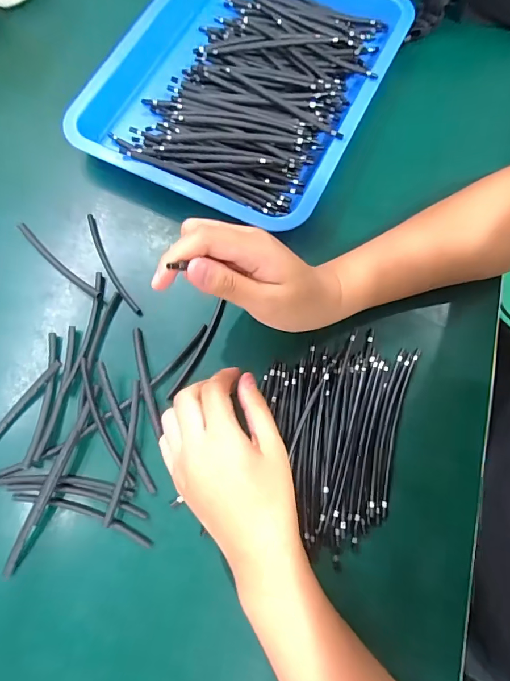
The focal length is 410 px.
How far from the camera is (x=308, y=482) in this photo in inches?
12.55

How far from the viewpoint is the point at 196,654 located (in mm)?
294

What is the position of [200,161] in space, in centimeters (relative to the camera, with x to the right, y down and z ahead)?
(-5.1, -16.9, 38.6)

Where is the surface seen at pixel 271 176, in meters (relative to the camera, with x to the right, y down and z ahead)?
(0.016, -0.161, 0.400)

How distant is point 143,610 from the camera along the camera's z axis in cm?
30.1

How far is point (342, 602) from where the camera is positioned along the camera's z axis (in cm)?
30.6

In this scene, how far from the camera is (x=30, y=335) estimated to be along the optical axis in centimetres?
37.1

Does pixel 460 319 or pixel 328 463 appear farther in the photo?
pixel 460 319

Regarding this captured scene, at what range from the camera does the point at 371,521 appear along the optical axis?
0.313 meters

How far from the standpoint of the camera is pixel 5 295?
15.34 inches

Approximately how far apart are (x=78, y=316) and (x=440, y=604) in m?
0.375

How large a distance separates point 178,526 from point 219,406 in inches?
4.20

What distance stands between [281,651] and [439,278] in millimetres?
299

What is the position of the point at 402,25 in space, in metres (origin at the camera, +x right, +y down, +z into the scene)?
(0.159, -0.338, 0.439)

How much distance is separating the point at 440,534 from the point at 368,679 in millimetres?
124

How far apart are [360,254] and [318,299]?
0.076 metres

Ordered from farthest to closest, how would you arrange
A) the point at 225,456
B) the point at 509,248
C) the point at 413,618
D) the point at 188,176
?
1. the point at 188,176
2. the point at 509,248
3. the point at 413,618
4. the point at 225,456

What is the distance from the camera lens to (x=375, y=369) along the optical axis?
0.348 metres

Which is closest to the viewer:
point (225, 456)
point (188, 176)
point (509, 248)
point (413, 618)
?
point (225, 456)

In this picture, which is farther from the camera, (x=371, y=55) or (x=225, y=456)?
(x=371, y=55)

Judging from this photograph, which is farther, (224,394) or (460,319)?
(460,319)

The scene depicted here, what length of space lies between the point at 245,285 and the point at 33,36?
49.9cm

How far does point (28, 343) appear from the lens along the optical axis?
0.370m
